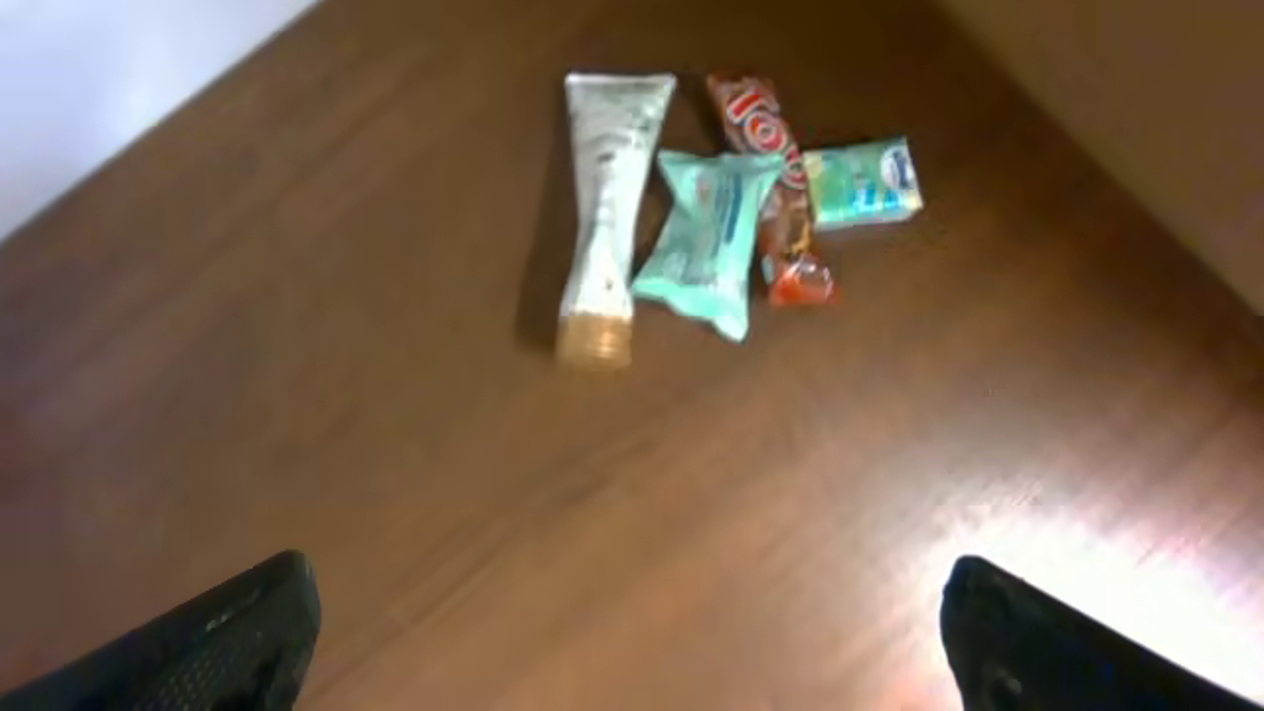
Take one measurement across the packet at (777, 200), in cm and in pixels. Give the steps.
True size: about 17.3 cm
Endpoints: (742, 77), (807, 303)
Size in the image = sqrt((807 - 742)^2 + (303 - 77)^2) = 235 px
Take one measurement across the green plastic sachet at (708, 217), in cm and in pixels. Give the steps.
True size: about 11.5 cm
Endpoints: (687, 316), (722, 154)
Size in the image = sqrt((722 - 687)^2 + (316 - 154)^2) = 166 px
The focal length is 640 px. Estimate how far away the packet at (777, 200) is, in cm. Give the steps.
Distance from the camera = focal length * true size / size in the image = 640 * 17.3 / 235 = 47.1 cm
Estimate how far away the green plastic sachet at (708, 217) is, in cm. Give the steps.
Distance from the camera = focal length * true size / size in the image = 640 * 11.5 / 166 = 44.3 cm
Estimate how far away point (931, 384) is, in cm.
44.1
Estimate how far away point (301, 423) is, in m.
0.448
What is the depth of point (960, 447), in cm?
43.4
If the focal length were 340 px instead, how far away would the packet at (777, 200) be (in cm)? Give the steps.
Distance from the camera = focal length * true size / size in the image = 340 * 17.3 / 235 = 25.0 cm
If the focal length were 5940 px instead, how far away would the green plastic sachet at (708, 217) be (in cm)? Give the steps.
Distance from the camera = focal length * true size / size in the image = 5940 * 11.5 / 166 = 411.5 cm
